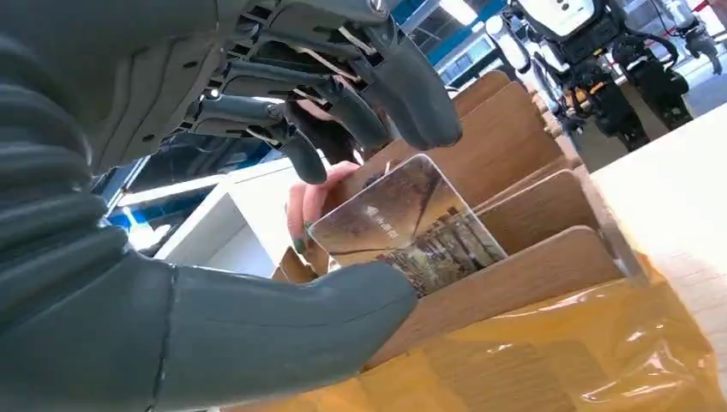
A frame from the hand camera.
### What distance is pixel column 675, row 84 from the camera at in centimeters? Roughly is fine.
Approximately 107cm

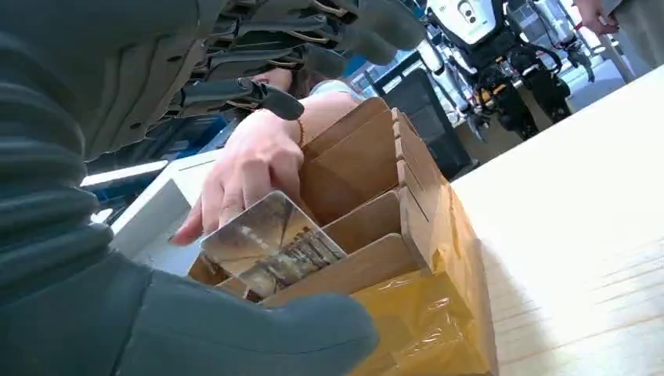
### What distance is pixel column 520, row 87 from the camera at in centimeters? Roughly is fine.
Approximately 125cm

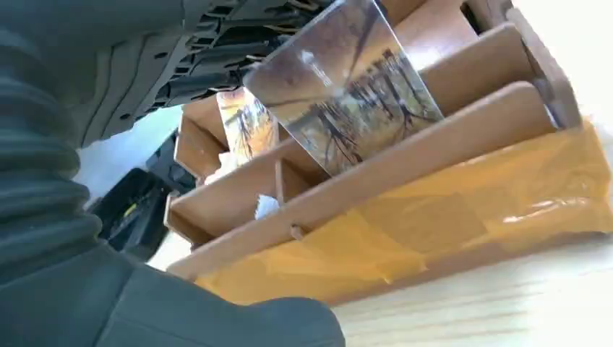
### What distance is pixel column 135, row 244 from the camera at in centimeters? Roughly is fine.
Approximately 51cm

